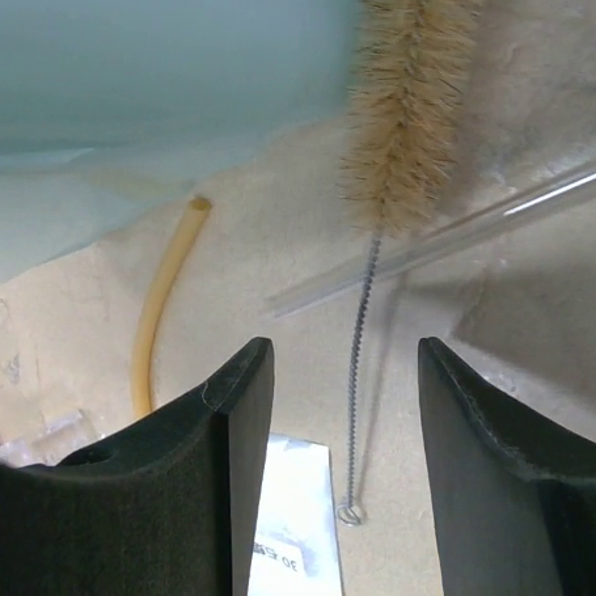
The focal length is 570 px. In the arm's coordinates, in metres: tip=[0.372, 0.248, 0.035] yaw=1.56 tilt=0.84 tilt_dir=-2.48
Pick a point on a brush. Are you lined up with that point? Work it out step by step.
Brush: pixel (423, 0)
Spot straight below the gripper: (392, 324)
Offset right in the picture ~ 0.014 m
Offset up in the picture ~ 0.084 m
Picture right, in the arm's axes = (cos(yaw), sin(yaw)) = (cos(1.56), sin(1.56)) = (0.011, 1.000)
Picture up, in the arm's axes = (-sin(yaw), cos(yaw)) = (-1.000, 0.011)
Move = offset right * picture right + offset up * picture up = 0.014 * (0.011, 1.000) + 0.084 * (-1.000, 0.011) = (-0.084, 0.015) m
New position = tip + move = (0.372, 0.248) + (-0.084, 0.015) = (0.288, 0.263) m
Length of the move = sqrt((-0.084)**2 + 0.015**2) = 0.085 m
Lined up (within 0.02 m)? 0.085 >= 0.02, so no
